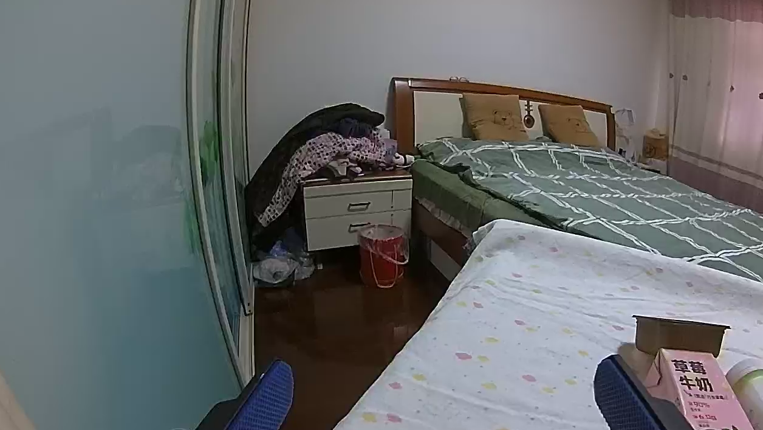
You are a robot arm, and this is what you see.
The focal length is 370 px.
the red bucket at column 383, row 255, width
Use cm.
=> 24.2 cm
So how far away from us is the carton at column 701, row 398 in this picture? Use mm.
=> 174 mm
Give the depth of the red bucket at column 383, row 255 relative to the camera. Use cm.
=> 184.6 cm
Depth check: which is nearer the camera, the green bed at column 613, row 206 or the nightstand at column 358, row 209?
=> the green bed
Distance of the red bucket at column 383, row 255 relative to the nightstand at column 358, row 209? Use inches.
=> 11.8 in
